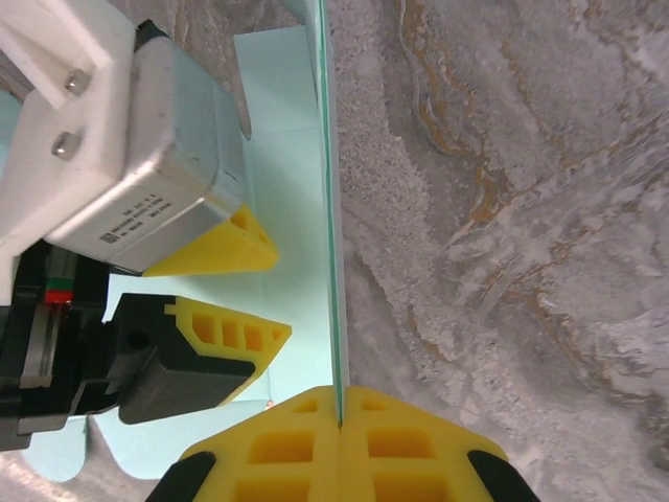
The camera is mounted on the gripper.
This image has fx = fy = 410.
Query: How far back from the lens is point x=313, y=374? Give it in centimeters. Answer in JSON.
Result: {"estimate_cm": 22}
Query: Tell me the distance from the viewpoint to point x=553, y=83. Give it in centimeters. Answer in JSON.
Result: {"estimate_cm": 21}
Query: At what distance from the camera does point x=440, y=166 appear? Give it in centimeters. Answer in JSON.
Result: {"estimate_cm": 21}
